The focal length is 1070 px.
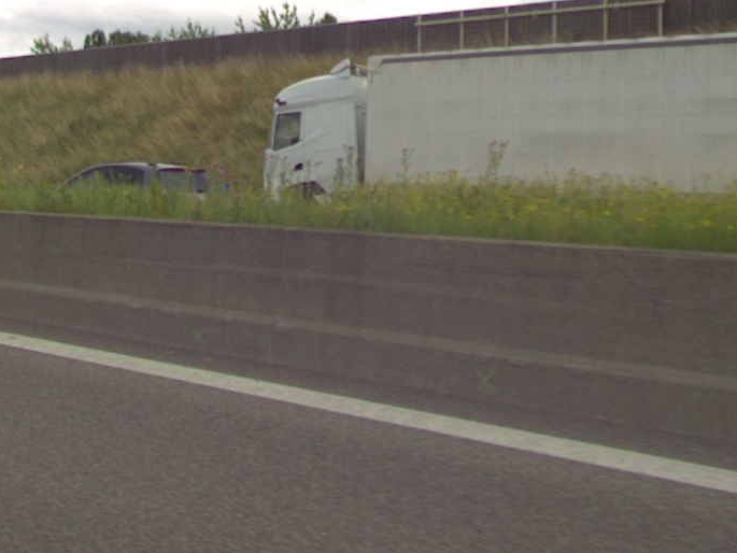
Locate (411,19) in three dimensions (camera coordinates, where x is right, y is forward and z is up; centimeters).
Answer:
(183, 4487, 1056)

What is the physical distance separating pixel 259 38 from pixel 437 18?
391 inches

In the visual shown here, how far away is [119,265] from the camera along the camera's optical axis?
28.0ft

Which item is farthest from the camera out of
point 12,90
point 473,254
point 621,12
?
point 12,90

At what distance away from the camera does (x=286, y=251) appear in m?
7.42

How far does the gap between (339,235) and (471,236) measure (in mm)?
890

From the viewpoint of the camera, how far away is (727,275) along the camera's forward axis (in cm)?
572

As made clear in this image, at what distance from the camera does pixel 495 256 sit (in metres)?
6.52

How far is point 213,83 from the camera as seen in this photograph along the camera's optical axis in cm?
4912

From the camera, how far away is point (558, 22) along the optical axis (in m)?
40.8

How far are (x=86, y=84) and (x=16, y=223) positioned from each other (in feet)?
160

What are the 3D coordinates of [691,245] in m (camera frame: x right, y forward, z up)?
(1.82, 6.34, 0.19)

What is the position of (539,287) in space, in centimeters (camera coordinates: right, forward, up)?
(96, 631, -5)

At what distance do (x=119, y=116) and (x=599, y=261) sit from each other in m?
46.0

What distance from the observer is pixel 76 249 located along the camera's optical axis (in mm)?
8872

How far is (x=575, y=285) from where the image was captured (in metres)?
6.23

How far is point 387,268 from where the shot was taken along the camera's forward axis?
6938 millimetres

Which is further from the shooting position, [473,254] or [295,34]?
[295,34]

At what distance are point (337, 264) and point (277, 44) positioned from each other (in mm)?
43672

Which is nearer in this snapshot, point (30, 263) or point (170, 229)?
point (170, 229)

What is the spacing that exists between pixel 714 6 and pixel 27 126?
3429 centimetres

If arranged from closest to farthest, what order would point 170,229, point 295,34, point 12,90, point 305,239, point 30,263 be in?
point 305,239 < point 170,229 < point 30,263 < point 295,34 < point 12,90

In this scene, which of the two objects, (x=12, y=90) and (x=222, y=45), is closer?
(x=222, y=45)
